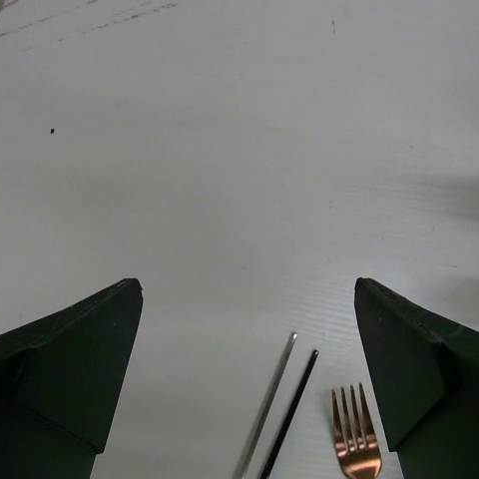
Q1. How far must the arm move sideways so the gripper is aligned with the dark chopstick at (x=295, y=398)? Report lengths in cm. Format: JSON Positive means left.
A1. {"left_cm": -2.9}

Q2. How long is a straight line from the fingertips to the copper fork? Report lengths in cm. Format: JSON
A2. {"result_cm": 15.8}

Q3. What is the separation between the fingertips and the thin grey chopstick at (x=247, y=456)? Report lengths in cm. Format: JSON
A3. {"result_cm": 14.8}

